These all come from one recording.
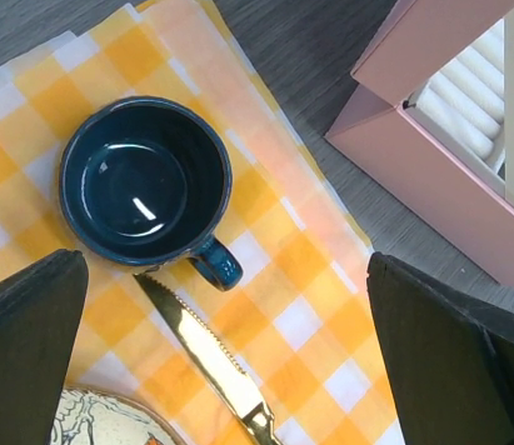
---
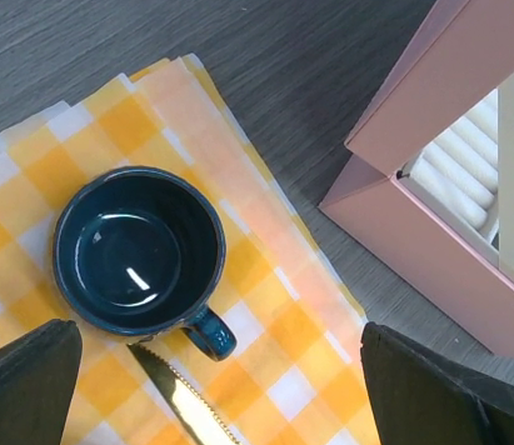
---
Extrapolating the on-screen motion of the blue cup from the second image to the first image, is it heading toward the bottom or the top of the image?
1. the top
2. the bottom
1
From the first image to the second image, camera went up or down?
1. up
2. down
1
